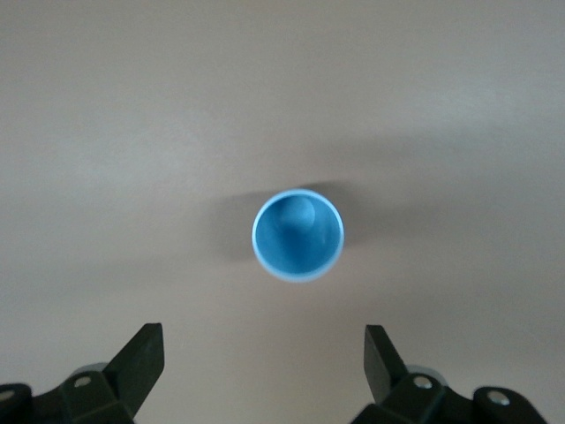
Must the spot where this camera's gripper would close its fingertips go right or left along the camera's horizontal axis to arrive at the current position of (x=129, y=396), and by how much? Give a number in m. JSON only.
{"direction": "left", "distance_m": 0.045}

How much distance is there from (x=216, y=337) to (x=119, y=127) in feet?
0.862

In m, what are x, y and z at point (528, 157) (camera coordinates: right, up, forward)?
(0.271, 0.065, 0.378)

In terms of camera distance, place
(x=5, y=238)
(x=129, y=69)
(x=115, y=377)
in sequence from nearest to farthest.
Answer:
(x=115, y=377), (x=129, y=69), (x=5, y=238)

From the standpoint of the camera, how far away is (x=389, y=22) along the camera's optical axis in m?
0.353

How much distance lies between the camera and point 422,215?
38.7 cm

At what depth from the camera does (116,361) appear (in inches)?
4.71

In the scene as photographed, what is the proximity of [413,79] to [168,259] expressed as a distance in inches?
13.18

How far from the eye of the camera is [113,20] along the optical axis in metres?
0.349

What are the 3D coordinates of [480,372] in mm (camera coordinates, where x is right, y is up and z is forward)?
(242, -194, 420)

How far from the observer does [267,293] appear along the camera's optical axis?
1.311 feet

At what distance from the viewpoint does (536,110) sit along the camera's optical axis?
0.370m

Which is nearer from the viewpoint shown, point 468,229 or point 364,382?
point 468,229

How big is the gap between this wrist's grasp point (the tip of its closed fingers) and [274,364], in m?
0.277

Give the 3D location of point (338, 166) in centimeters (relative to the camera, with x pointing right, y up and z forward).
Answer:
(5.9, 5.4, 37.7)

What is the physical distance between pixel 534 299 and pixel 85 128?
0.551m

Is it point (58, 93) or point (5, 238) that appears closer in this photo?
point (58, 93)

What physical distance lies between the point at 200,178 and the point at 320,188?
0.433ft

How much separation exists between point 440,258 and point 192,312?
297mm

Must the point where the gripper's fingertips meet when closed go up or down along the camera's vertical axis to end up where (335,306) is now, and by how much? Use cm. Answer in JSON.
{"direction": "down", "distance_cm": 4.5}

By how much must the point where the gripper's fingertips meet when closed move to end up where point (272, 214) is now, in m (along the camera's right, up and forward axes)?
(-0.004, 0.064, 0.219)

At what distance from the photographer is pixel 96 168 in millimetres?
373

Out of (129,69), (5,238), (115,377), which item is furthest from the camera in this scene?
(5,238)

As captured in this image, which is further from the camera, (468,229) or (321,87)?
(468,229)

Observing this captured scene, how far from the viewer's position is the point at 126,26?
350mm

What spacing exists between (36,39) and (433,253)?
0.487 meters

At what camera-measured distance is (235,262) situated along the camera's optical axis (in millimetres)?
393
